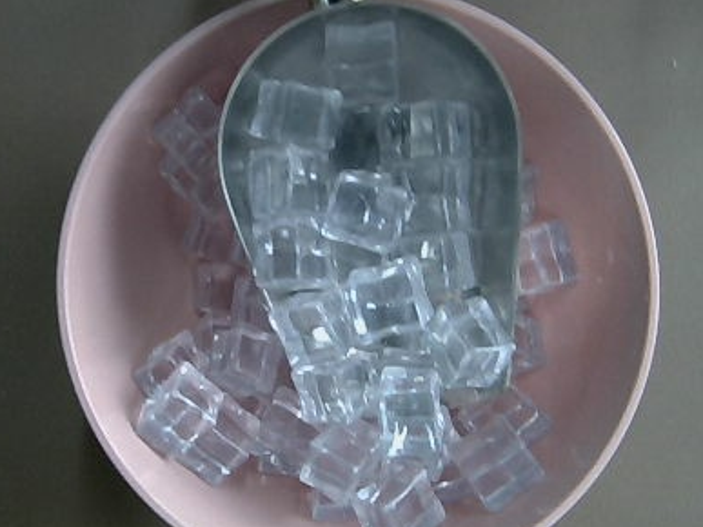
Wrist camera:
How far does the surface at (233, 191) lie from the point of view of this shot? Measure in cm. Around 28.7 centimetres.
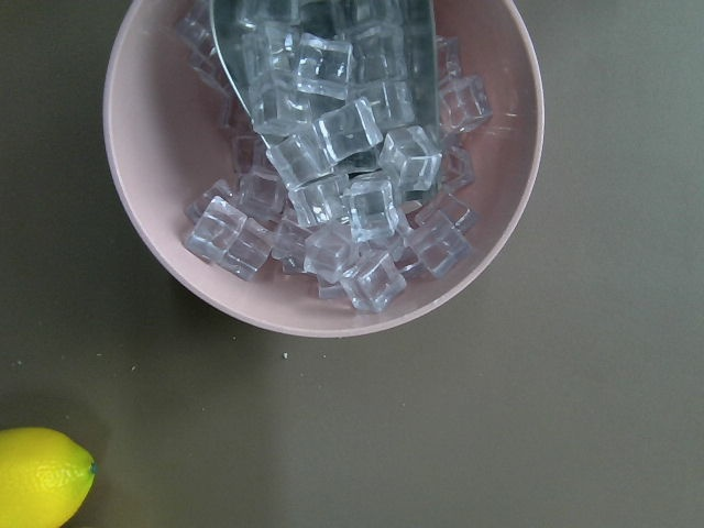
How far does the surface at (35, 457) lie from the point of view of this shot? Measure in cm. Around 29.1 centimetres.
